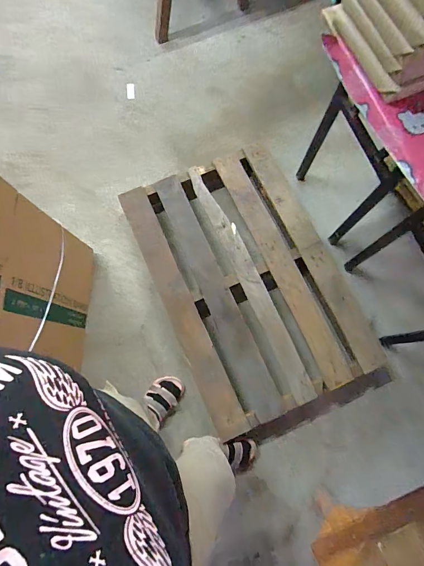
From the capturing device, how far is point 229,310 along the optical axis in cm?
125.8

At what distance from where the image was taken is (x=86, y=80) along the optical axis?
1736 mm

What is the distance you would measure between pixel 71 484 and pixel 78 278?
1.067m

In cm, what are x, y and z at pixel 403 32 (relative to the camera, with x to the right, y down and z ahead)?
(37.3, -49.0, 64.5)

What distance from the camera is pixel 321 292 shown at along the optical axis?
123.7cm

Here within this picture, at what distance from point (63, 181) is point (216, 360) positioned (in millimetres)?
1056

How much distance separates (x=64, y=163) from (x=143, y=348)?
3.036 ft

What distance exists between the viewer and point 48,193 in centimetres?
149.7

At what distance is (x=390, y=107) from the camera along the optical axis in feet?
2.373

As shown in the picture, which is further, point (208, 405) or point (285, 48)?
point (285, 48)

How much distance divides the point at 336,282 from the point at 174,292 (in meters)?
0.608

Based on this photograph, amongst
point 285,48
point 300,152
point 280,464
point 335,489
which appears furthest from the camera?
point 285,48

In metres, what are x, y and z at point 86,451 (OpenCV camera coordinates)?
(-0.082, 0.111, 0.217)

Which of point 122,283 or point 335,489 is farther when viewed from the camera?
point 122,283

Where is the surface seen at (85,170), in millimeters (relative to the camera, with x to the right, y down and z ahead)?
(-584, -520, 1528)

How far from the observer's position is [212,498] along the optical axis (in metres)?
0.633

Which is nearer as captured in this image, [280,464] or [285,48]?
[280,464]

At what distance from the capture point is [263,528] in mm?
1179

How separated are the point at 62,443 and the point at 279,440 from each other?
4.221 ft

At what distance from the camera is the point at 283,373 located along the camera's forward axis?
1.202 metres

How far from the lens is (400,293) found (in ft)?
4.427

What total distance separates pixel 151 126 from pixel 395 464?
67.41 inches

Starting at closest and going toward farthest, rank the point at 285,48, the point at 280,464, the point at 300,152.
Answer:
the point at 280,464 < the point at 300,152 < the point at 285,48
